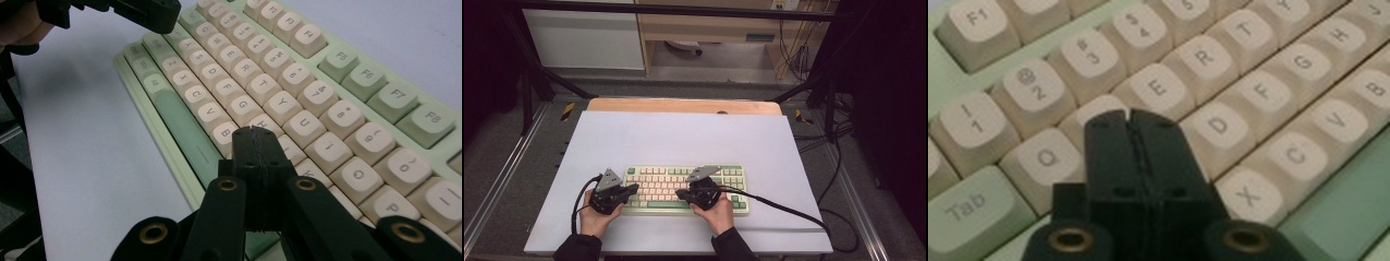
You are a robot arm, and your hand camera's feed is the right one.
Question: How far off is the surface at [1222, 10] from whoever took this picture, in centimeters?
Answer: Somewhere near 17.4 centimeters.

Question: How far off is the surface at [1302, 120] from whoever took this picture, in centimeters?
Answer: Somewhere near 15.6 centimeters.

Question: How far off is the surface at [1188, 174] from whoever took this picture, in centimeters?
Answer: Somewhere near 8.4 centimeters.

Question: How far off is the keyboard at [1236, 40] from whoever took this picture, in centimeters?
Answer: Somewhere near 16.5 centimeters.

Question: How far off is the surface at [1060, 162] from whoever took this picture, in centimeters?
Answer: Somewhere near 13.0 centimeters.

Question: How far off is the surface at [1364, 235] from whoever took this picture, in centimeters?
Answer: Somewhere near 14.0 centimeters.

